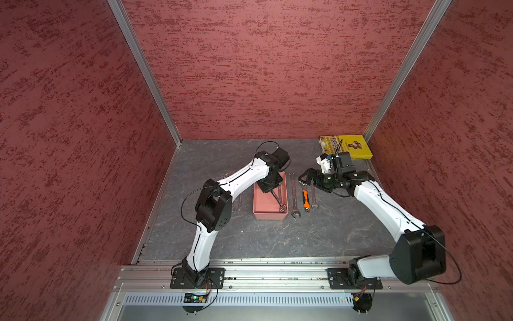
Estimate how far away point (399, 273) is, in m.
0.457
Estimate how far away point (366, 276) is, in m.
0.625
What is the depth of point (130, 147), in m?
0.821
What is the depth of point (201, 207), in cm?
55.6
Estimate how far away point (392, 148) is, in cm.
101.2
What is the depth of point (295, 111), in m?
1.096
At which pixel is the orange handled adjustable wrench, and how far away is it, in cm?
(306, 201), 96.0 cm
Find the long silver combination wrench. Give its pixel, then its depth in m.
(295, 213), 0.919 m
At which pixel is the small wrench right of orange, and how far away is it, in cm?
(314, 206), 94.6 cm
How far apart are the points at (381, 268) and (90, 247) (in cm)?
90.6
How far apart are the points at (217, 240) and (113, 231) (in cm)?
39.0
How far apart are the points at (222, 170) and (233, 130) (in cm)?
27.0
